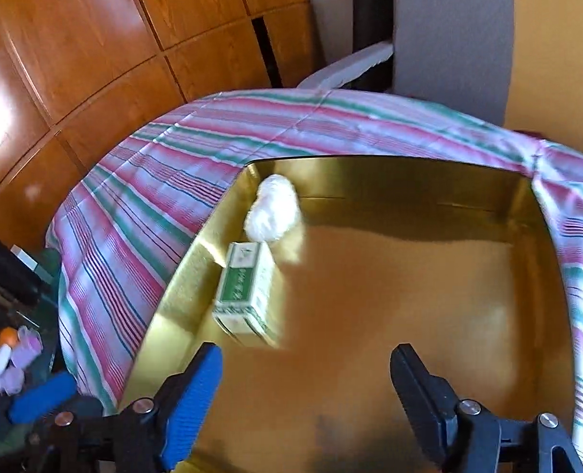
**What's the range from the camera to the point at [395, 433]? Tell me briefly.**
Relative to the camera, the point at [395, 433] sits at a depth of 14.8 centimetres.

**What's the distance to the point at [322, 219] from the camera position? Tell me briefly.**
The camera sees the point at [322, 219] at a depth of 28.5 centimetres.

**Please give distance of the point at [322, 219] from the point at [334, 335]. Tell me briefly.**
Going straight from the point at [322, 219] to the point at [334, 335] covers 11.9 centimetres.

